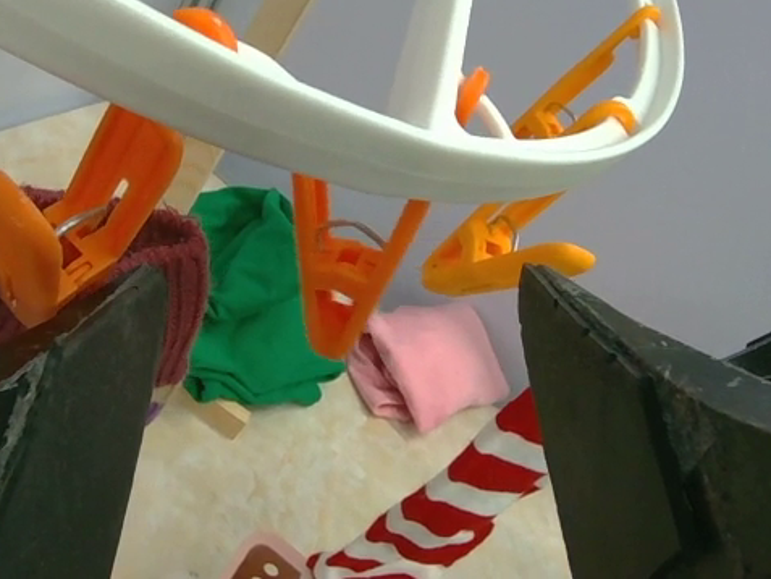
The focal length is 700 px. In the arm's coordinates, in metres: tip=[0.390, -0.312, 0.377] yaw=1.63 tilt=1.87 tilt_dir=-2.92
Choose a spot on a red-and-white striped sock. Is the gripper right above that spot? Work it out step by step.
Red-and-white striped sock: at (435, 526)
Where the gripper would land: (339, 281)
Error right in the image ≈ 0.116 m
Error up in the image ≈ 0.057 m (measured in the arm's xy plane; from this camera angle, the point appears below the landing spot)
Image right, in the arm's axes = (cos(yaw), sin(yaw)) = (cos(1.63), sin(1.63)) = (-0.059, 0.998)
Image up, in the arm's axes = (-sin(yaw), cos(yaw)) = (-0.998, -0.059)
Move = error right × image right + error up × image up = 0.116 × (-0.059, 0.998) + 0.057 × (-0.998, -0.059) = (-0.064, 0.112) m
Goal = tip + move = (0.390, -0.312) + (-0.064, 0.112) = (0.326, -0.200) m
Length of the move = √((-0.064)² + 0.112²) = 0.129 m
Lined up (within 0.02 m)? 0.129 ≥ 0.02, so no
